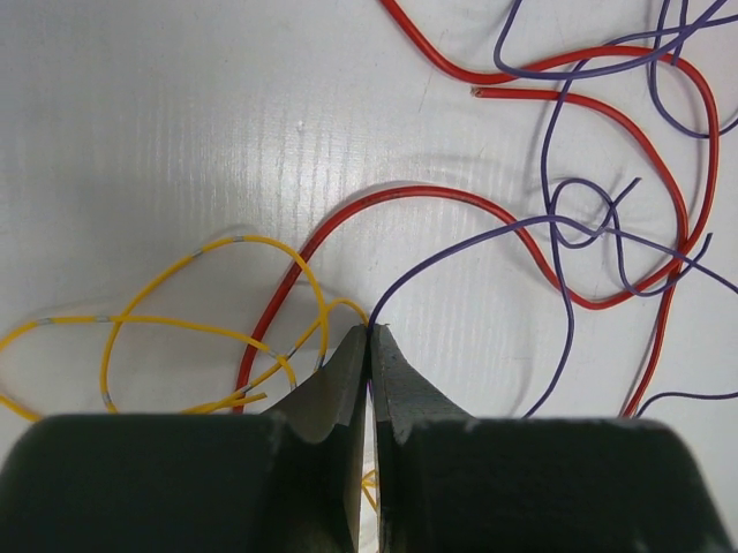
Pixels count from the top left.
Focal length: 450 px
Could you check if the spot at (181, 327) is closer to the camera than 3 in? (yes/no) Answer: no
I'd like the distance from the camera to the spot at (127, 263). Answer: approximately 11.5 cm
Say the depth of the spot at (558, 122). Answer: approximately 15.3 cm
